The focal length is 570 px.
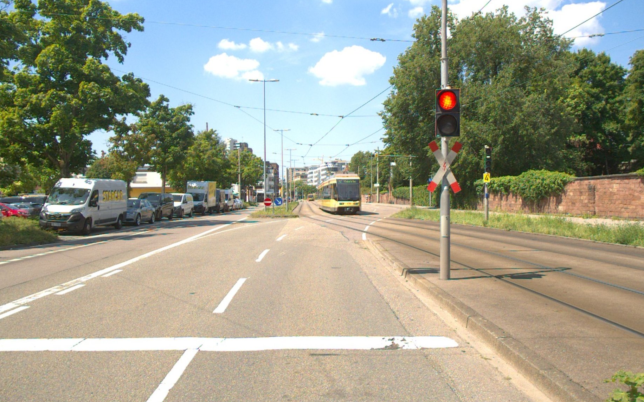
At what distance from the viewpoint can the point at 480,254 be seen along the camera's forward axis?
1342cm

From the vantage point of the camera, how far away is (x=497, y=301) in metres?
7.39

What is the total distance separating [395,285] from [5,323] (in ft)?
18.9

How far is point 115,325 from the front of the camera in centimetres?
671

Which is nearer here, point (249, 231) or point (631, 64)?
point (249, 231)

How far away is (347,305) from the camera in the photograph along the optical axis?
25.6ft

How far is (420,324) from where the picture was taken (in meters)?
6.73

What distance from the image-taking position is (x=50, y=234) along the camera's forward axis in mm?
22442

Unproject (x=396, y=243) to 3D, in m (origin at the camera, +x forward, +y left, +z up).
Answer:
(16.67, -2.19, -1.20)

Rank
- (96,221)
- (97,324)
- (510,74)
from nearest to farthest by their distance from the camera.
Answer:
(97,324)
(96,221)
(510,74)

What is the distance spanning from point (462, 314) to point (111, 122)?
3206 centimetres

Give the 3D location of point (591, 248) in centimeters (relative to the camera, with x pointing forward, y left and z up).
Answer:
(1460, -696, -116)

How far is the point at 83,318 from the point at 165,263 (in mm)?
5999

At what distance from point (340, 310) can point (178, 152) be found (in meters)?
44.0

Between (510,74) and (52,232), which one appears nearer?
(52,232)

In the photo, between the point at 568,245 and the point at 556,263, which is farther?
the point at 568,245

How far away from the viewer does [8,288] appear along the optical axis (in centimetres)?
982

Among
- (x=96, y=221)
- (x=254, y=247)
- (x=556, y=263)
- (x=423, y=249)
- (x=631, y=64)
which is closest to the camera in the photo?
(x=556, y=263)

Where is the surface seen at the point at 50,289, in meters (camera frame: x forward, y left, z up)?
(9.35, 4.46, -1.39)

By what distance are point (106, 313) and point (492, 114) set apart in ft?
146

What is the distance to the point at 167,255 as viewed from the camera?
1484 cm

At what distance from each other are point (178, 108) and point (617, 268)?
150 feet

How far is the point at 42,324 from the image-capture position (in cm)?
677
